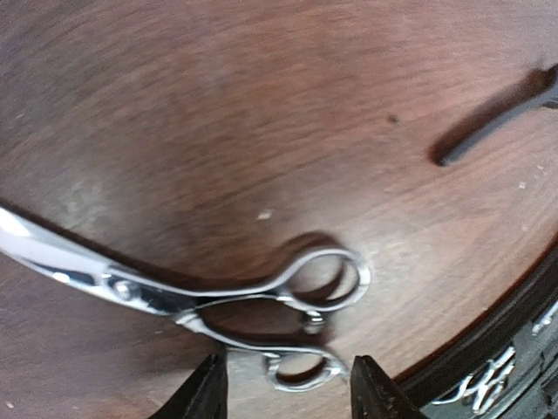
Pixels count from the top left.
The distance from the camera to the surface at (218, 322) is 9.4cm.
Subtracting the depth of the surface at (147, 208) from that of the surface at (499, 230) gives 3.6cm.
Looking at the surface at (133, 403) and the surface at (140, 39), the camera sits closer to the surface at (140, 39).
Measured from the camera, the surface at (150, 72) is 7.3cm away.
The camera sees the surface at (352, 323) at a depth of 10.6cm.
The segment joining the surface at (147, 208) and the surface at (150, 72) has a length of 4.1cm.
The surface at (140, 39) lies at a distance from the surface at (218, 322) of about 9.4cm.
